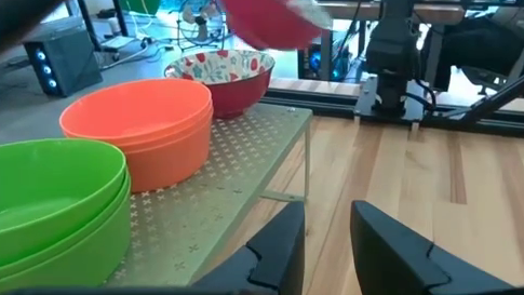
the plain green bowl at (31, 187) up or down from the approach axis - down
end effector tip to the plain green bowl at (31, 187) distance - 232 millimetres
